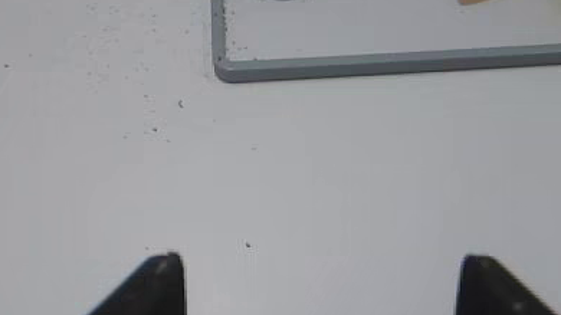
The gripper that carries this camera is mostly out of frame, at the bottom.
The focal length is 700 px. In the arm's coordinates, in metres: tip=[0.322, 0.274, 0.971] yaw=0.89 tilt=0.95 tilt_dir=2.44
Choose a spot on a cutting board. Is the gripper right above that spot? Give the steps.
Cutting board: at (478, 62)
Spot straight below the gripper: below the picture
Offset right in the picture ≈ 0.104 m
Offset up in the picture ≈ 0.229 m
Picture right, in the arm's axes = (cos(yaw), sin(yaw)) = (cos(0.89), sin(0.89)) = (0.629, 0.777)
Picture up, in the arm's axes = (-sin(yaw), cos(yaw)) = (-0.777, 0.629)
Move = offset right · picture right + offset up · picture up = 0.104 · (0.629, 0.777) + 0.229 · (-0.777, 0.629) = (-0.113, 0.225) m
Target = tip + move = (0.322, 0.274) + (-0.113, 0.225) = (0.209, 0.499) m
Length of the move = √((-0.113)² + 0.225²) = 0.252 m
Lined up (within 0.02 m)? 0.252 ≥ 0.02, so no
